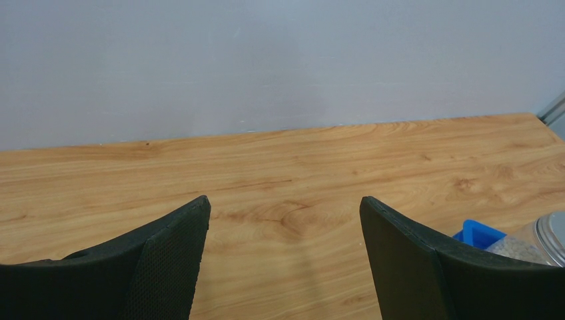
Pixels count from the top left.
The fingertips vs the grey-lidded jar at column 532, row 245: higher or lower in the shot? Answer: In the shot, the fingertips appear higher than the grey-lidded jar at column 532, row 245.
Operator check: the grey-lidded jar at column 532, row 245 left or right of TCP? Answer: I'm going with right.
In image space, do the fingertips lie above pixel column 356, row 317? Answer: Yes.
